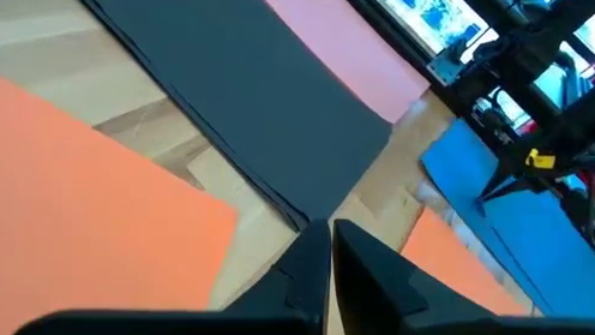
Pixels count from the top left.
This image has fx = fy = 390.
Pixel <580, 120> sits 0.462 metres from the camera.
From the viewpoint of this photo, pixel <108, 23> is 0.343 metres away.
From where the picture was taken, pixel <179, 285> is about 0.253 metres away.
